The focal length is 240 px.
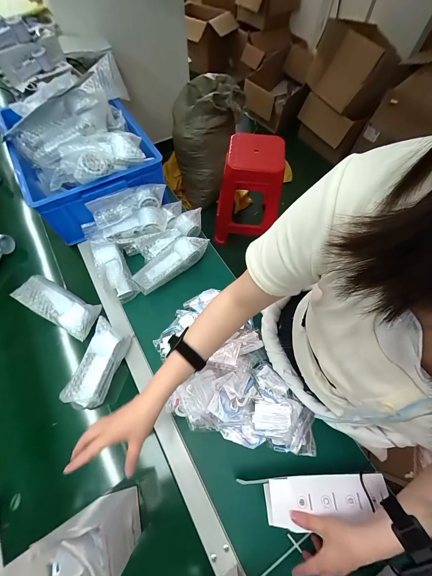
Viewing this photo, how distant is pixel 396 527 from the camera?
314mm

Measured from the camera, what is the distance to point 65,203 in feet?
1.915

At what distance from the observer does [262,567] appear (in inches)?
15.90

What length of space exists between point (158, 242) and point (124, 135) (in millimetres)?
266

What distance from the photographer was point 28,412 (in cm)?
61.7

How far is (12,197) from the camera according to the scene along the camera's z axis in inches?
35.28

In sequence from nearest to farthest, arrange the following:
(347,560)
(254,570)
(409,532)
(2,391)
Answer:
(409,532), (347,560), (254,570), (2,391)

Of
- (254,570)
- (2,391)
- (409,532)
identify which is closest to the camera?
(409,532)

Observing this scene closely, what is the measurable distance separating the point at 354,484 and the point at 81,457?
429mm

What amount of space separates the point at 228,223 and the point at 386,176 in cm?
132.7

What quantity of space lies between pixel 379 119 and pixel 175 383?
1.877 metres

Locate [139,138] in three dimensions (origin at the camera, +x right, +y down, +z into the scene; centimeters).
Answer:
(-20.8, -40.5, 64.7)

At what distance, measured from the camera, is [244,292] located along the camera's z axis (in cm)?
37.4

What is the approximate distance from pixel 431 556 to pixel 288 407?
243 millimetres

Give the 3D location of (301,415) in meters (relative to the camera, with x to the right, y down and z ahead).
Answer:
(0.173, 0.258, 0.481)

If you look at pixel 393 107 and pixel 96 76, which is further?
pixel 393 107

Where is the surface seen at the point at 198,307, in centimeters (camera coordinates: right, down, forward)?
(-4.5, 4.9, 60.6)

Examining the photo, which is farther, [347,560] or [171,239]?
[171,239]

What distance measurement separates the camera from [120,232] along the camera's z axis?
0.634 meters

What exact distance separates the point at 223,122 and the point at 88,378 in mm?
1482

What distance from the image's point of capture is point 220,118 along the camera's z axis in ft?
4.438

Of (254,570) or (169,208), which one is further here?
(169,208)

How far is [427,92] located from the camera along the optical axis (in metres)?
1.235
